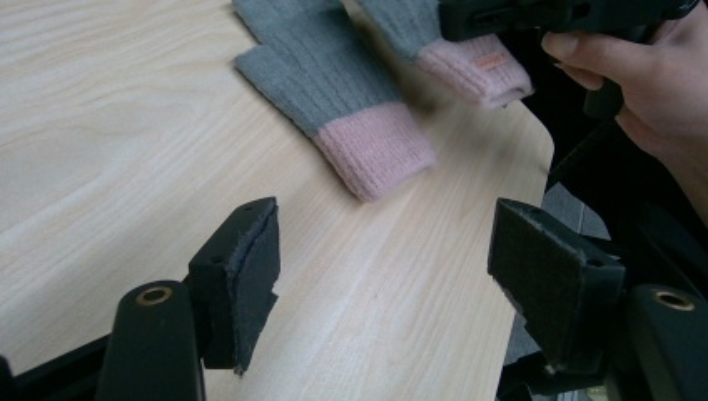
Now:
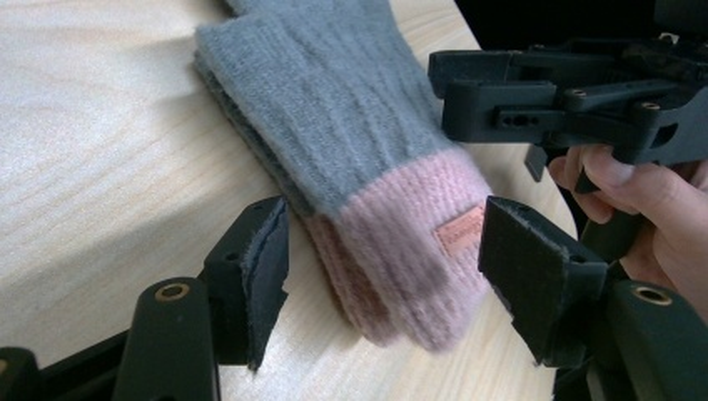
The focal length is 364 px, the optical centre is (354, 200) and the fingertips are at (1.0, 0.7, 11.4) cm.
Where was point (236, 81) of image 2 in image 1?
[260, 83]
